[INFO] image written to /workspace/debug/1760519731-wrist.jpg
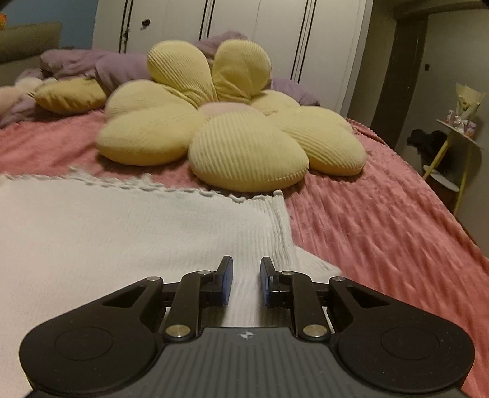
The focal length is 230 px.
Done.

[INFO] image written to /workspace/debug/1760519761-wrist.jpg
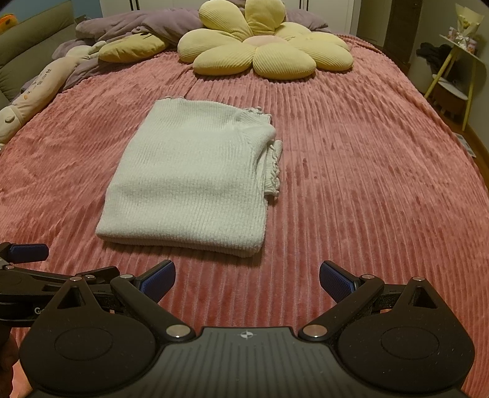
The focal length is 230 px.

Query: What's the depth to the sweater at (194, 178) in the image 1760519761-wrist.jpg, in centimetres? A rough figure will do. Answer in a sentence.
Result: It's roughly 25 cm from the lens.
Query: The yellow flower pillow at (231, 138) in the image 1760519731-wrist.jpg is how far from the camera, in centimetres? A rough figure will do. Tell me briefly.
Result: Estimated at 27 cm.
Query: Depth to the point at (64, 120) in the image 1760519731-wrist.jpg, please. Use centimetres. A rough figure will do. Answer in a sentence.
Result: The camera is 46 cm from the point at (64, 120) in the image 1760519731-wrist.jpg.
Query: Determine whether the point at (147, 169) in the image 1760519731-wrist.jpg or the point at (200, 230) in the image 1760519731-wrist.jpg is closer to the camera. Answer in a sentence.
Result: The point at (200, 230) in the image 1760519731-wrist.jpg is closer.
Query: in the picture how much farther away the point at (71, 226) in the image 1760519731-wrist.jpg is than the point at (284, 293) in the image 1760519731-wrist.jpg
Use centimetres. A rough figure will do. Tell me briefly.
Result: Around 6 cm, I think.
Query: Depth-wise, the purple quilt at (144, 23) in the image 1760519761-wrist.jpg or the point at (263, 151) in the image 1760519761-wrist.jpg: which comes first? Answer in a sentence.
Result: The point at (263, 151) in the image 1760519761-wrist.jpg is in front.
